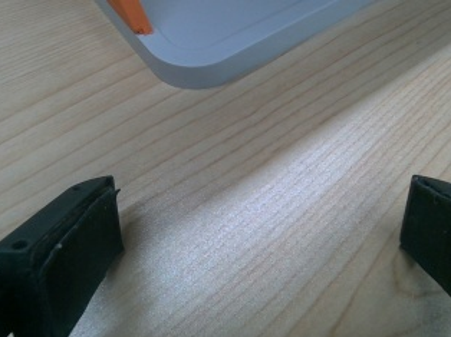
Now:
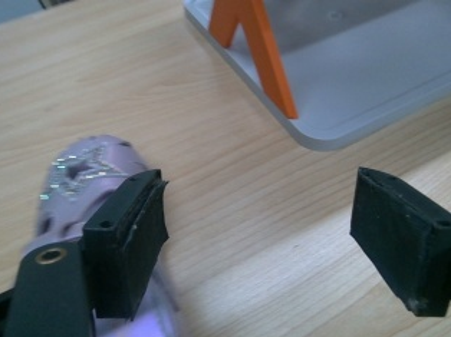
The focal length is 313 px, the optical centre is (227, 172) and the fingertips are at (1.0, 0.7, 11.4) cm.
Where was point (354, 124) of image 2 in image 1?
[247, 37]
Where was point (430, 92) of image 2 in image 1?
out of view
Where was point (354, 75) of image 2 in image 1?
out of view
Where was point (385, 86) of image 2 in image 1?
out of view
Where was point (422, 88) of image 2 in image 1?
out of view
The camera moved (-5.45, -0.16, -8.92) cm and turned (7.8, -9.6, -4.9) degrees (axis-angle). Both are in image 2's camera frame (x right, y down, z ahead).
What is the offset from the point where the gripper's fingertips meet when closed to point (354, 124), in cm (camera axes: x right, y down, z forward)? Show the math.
Match in image 1: (247, 37)
Lens distortion: small
Without the rotation = (247, 37) rotated by (-7.8, 9.6, 4.9) degrees = (308, 86)
Parallax in x = 308 - 354 = -46 px
Pixels from centre = 308 - 227 = 81 px
Depth = (focal length * move right - pixels from centre * move ahead) / parallax = (313 * (-5.45) - 81 * (-8.92)) / (-46) = (-1705.85 - (-722.52)) / (-46) = -983.33 / (-46) = 21.4 cm
Right of the camera = (x - centre x) * depth / focal length = (354 - 227) * 21.4 / 313 = 8.7 cm
Down from the camera = (y - centre y) * depth / focal length = (124 - 172) * 21.4 / 313 = -3.3 cm
Offset = (right, down, depth) - fingertips = (8.7, -3.3, 21.4) - (1.0, 0.7, 11.4) = (7.7, -4.0, 10.0) cm
Between the fingers? no
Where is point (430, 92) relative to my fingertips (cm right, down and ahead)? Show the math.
Match in image 1: out of view, so can't triangulate
Depth by eye ~ 22.9 cm
Right of the camera ~ 15.0 cm
Down from the camera ~ -5.9 cm
Offset = (right, down, depth) - fingertips = (15.0, -5.9, 22.9) - (1.0, 0.7, 11.4) = (14.0, -6.6, 11.5) cm
Between the fingers? no
